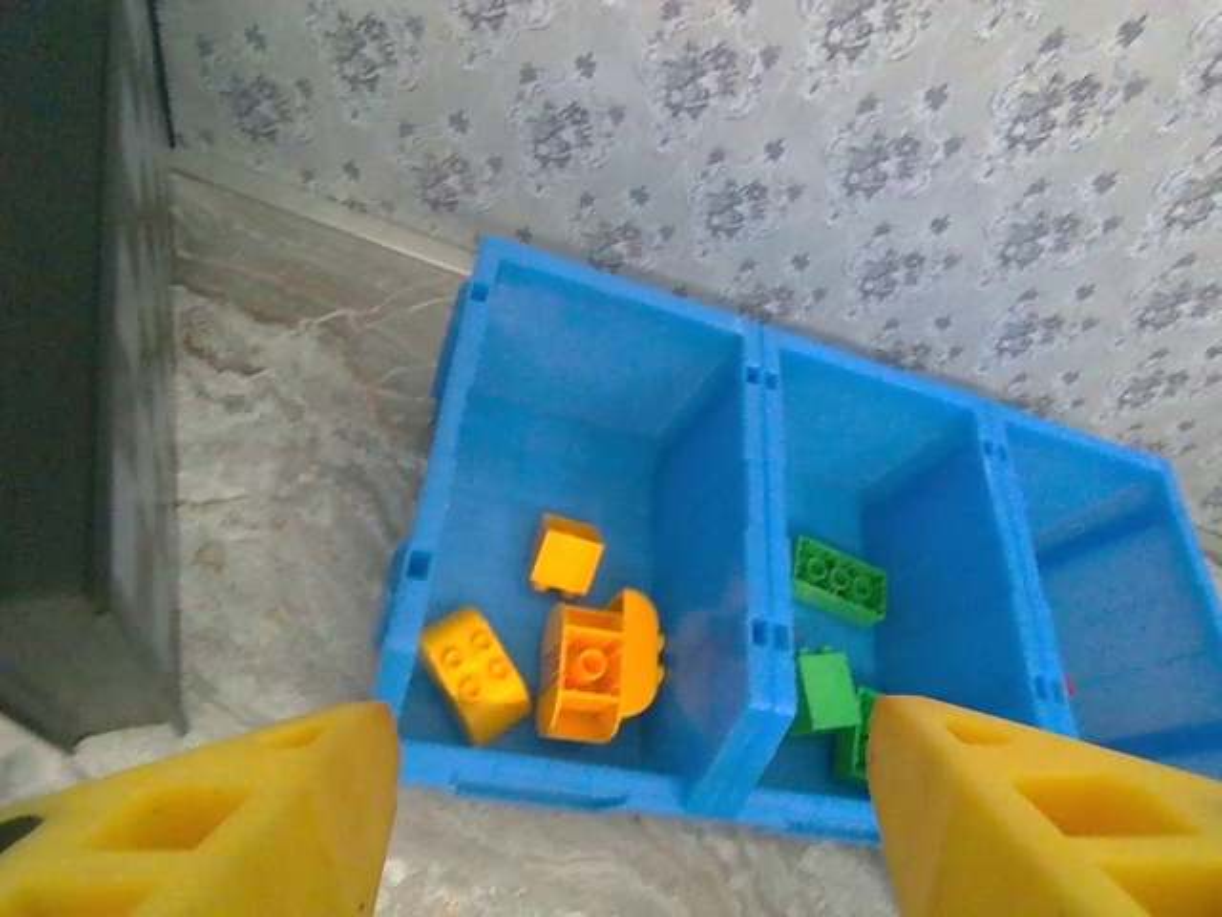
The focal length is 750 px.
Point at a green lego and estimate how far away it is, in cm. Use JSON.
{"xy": [850, 740], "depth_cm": 40.5}
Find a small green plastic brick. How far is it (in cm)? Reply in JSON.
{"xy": [833, 581], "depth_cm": 45.1}
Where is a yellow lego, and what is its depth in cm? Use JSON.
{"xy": [482, 682], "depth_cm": 35.0}
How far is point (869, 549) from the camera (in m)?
0.494
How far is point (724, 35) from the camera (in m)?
0.381
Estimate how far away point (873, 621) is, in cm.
45.6
